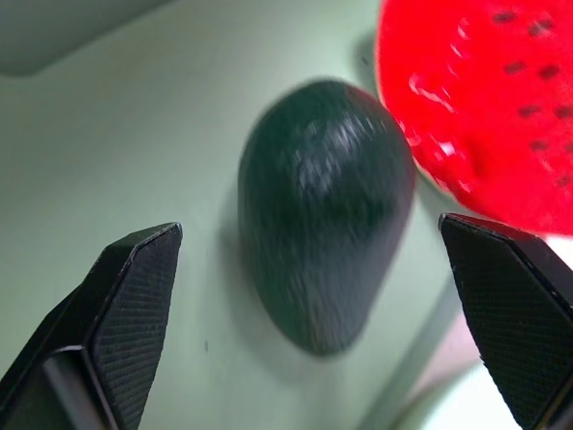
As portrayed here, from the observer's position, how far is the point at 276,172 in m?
0.096

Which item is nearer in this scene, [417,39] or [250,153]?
[250,153]

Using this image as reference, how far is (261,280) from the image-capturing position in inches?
4.43

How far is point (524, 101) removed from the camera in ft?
0.480

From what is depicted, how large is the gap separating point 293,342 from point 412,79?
114mm

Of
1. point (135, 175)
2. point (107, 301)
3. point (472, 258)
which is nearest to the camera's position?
point (107, 301)

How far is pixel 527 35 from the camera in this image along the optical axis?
13.8 centimetres

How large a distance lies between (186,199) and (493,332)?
0.310ft

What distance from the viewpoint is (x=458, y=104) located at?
0.155 metres

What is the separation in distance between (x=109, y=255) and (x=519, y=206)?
159mm

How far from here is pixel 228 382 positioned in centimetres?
12.3

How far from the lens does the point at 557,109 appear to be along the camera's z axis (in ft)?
0.470

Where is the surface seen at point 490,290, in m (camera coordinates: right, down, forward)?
(0.043, 0.016, 0.081)

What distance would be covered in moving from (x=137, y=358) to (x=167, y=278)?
2.4 centimetres

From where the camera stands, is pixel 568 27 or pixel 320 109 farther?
pixel 568 27

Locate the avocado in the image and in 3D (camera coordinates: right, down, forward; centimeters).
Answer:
(323, 227), at (0.9, 0.3, 9.8)

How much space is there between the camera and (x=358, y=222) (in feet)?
0.331

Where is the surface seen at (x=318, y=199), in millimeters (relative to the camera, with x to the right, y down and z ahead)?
(8, -4, 96)
